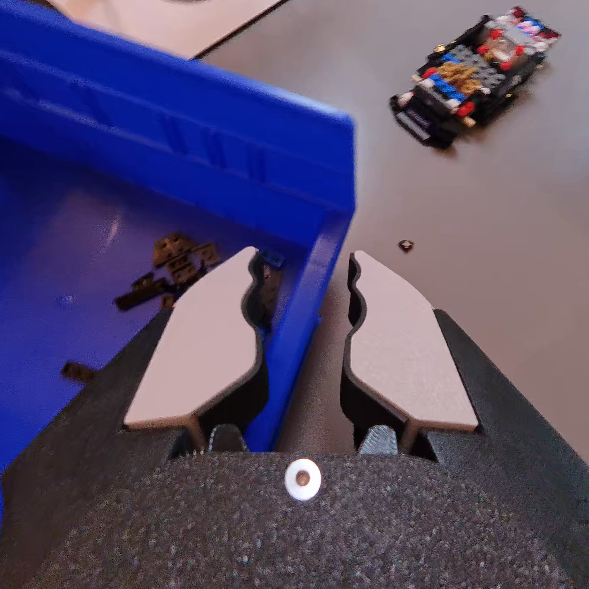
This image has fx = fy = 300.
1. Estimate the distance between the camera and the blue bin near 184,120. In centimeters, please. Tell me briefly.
Close to 14.0 centimetres.
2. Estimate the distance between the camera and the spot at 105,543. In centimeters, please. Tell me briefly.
Close to 4.6 centimetres.
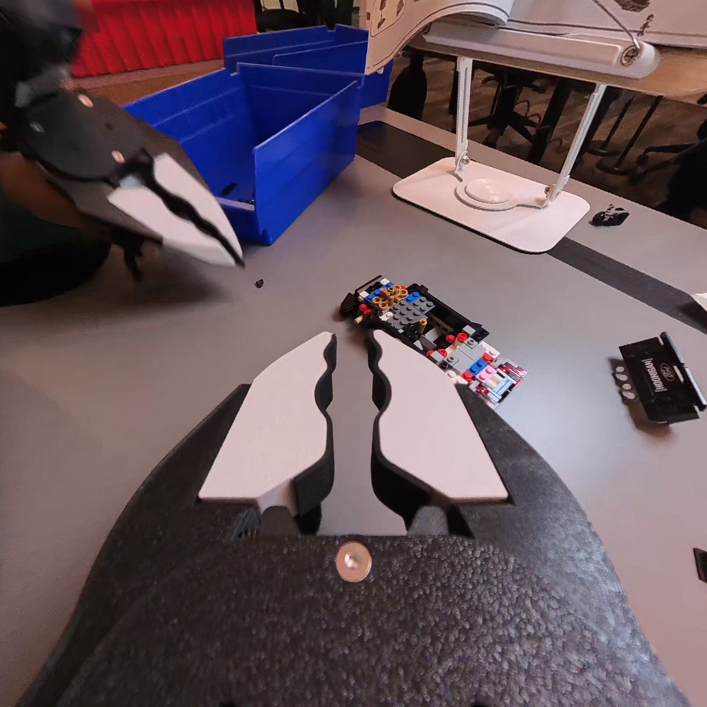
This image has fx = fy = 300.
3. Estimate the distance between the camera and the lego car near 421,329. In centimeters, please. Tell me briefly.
Close to 24.3 centimetres.
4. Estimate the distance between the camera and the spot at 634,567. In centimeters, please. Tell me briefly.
Close to 16.4 centimetres.
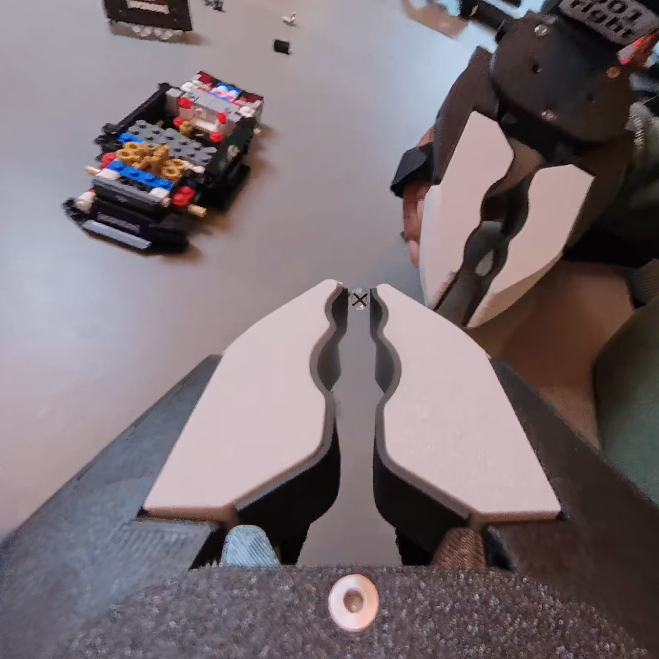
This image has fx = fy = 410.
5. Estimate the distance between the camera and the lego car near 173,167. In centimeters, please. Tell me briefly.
Close to 22.9 centimetres.
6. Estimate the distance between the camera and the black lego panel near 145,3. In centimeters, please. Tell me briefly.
Close to 33.3 centimetres.
